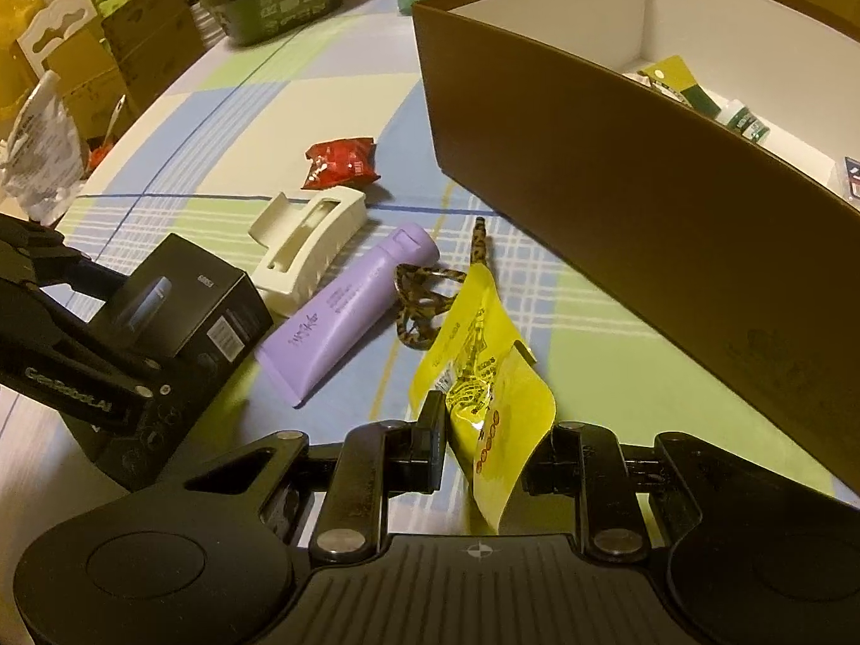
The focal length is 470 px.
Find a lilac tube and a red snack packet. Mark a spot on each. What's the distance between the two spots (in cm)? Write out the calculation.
Lilac tube: at (313, 340), depth ≈ 22.4 cm
Red snack packet: at (341, 160), depth ≈ 28.8 cm
Difference across the image ≈ 10.9 cm
Depth difference = 28.8 - 22.4 = 6.4 cm
Distance = √(difference across the image² + depth difference²) = √(10.9² + 6.4²) = 12.6 cm
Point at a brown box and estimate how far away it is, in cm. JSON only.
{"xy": [741, 257], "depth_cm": 15.4}
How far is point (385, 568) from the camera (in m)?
0.052
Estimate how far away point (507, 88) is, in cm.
20.2
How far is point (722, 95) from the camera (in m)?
0.345
